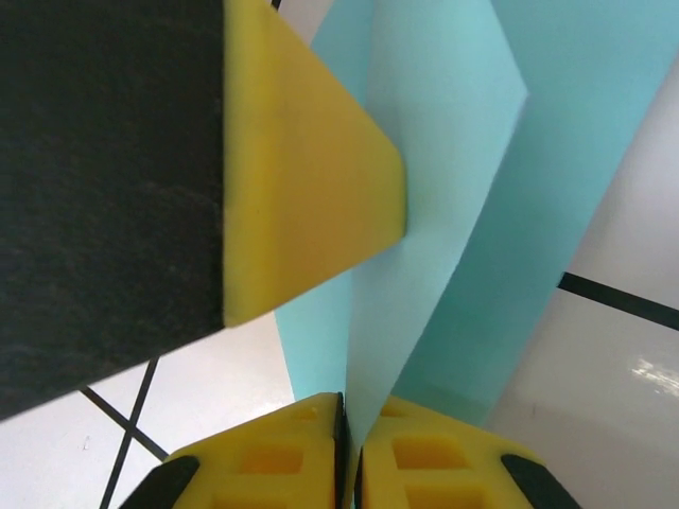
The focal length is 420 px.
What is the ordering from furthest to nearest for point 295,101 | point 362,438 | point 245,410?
1. point 245,410
2. point 362,438
3. point 295,101

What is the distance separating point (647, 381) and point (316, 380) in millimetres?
78

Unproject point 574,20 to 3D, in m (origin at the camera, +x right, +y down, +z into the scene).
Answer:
(0.055, -0.056, 0.097)

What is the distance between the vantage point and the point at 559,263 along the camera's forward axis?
9.5 cm

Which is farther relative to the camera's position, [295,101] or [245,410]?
[245,410]

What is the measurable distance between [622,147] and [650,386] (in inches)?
2.01

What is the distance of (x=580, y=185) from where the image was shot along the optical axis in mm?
94

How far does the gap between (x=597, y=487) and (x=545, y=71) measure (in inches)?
3.70

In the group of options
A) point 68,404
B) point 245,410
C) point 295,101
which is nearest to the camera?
point 295,101

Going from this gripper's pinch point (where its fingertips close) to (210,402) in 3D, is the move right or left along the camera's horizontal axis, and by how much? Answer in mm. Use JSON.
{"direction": "left", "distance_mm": 43}

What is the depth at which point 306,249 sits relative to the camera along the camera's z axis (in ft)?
0.165

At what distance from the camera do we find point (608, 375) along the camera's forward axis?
89 millimetres

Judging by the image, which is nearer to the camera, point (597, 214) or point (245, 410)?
point (597, 214)

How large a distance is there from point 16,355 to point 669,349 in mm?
107

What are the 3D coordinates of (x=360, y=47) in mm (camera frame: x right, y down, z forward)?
(6, -61, 119)

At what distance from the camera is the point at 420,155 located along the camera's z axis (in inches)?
2.95

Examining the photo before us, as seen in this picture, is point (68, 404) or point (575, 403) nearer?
point (575, 403)

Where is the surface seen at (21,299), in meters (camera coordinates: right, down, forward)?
(-0.026, 0.003, 0.035)

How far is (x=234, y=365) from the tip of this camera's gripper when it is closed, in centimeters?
5.2

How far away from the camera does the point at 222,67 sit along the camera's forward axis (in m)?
0.042

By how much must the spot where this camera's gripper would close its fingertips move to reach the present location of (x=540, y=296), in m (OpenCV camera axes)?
(0.044, -0.026, 0.003)

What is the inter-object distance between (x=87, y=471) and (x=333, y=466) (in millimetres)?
143

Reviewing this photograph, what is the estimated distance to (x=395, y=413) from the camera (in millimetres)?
79

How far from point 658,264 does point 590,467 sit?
0.045 m

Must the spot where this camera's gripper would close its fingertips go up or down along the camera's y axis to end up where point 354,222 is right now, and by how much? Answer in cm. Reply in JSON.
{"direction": "up", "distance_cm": 4.0}

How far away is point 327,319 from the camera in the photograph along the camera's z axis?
0.118 meters

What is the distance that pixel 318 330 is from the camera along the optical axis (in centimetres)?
11.9
